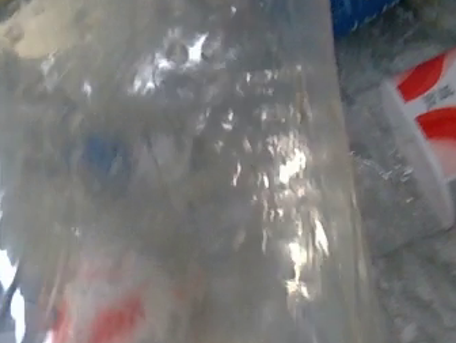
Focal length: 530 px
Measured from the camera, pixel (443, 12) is 30.5 cm away.
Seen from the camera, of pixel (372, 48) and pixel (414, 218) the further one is pixel (372, 48).
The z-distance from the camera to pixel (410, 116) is 21.0 cm.
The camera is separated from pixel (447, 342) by 22.3 cm.
